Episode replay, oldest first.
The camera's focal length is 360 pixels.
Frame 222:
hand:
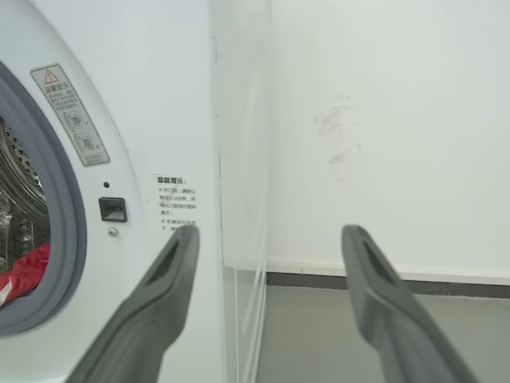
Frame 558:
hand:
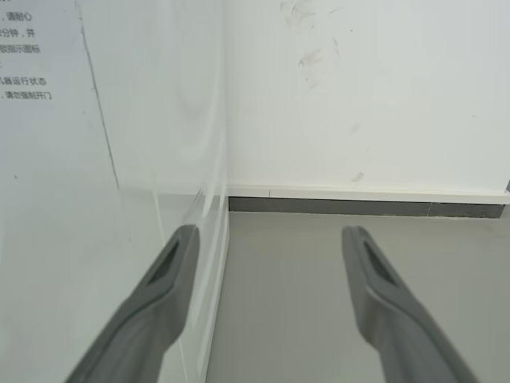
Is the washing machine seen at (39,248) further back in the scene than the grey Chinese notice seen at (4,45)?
yep
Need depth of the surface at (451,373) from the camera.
6.3 cm
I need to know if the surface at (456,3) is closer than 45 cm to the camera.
nope
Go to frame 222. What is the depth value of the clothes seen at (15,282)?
44.7 cm
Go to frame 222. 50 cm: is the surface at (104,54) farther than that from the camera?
nope
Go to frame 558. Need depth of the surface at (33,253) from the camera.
22.9 cm
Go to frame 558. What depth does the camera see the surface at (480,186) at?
88.4 cm
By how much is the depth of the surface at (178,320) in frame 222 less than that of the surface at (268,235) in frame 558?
77.2 cm
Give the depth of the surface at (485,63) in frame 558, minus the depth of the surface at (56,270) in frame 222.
39.5 cm
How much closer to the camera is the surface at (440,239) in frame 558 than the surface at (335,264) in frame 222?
16.7 cm
